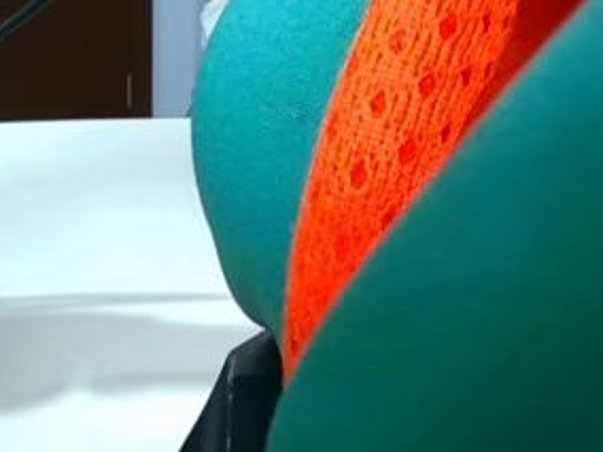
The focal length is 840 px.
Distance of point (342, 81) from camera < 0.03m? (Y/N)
N

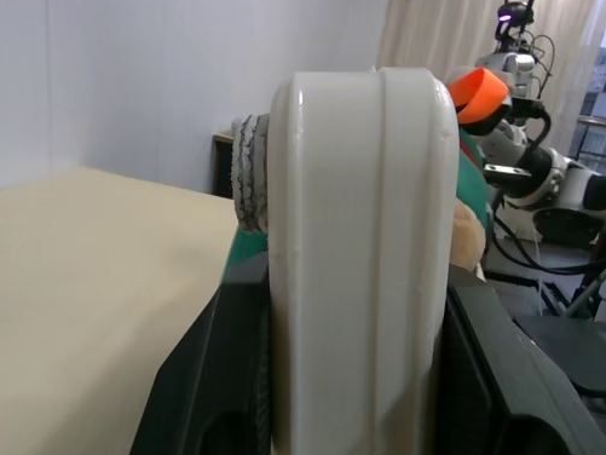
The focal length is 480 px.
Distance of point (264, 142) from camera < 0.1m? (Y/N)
Y

